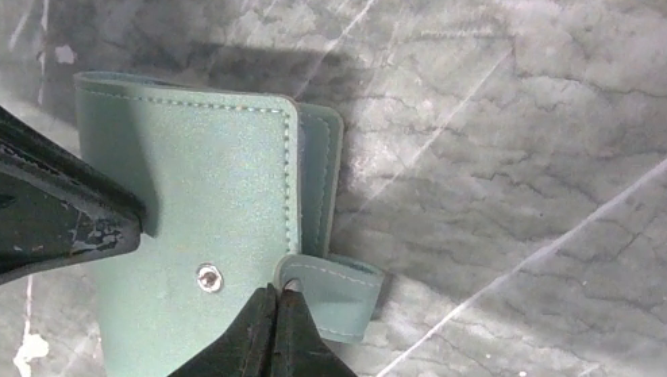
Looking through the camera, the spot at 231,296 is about 0.161 meters away.
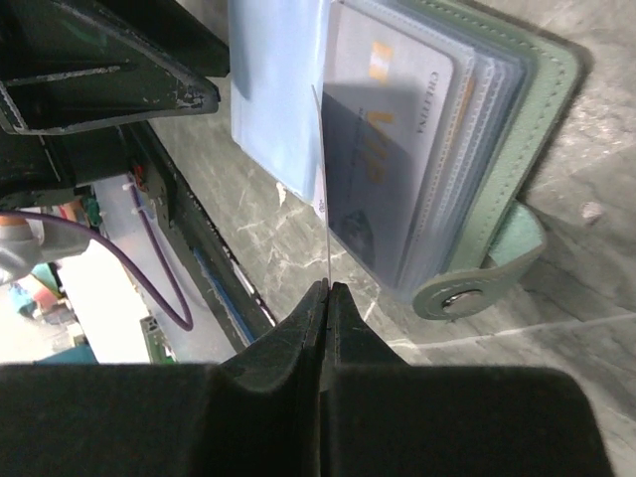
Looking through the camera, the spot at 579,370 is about 0.123 meters away.
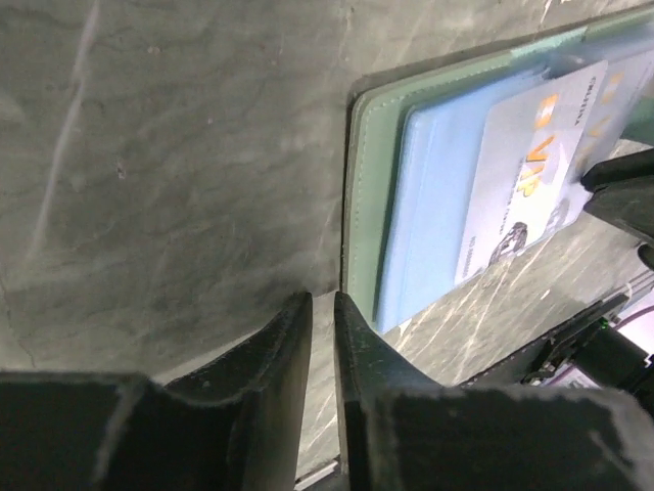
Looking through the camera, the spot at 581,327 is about 0.468 meters away.
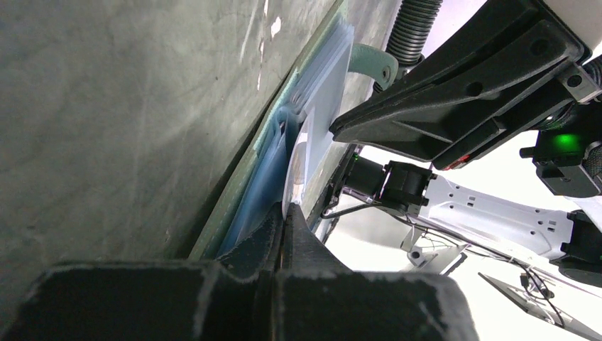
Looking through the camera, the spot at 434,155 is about 0.216 meters away.
